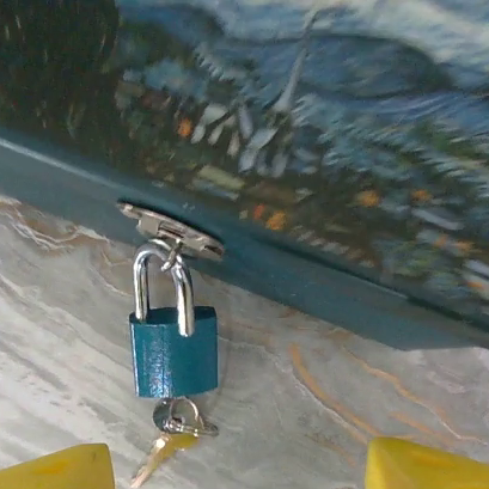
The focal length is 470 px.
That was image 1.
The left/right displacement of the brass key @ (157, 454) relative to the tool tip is 1.0 inches to the left.
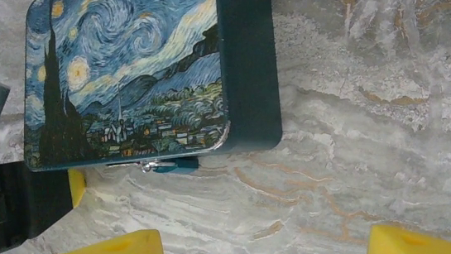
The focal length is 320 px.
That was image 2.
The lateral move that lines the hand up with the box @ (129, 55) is 3.1 inches to the left.
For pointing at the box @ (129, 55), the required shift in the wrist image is up.
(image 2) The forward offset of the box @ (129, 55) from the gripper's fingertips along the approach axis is 4.7 inches.
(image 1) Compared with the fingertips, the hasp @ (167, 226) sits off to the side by 0.6 inches to the left.
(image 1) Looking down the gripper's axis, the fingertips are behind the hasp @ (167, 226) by 0.9 inches.
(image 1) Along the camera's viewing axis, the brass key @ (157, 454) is 5.8 inches out.
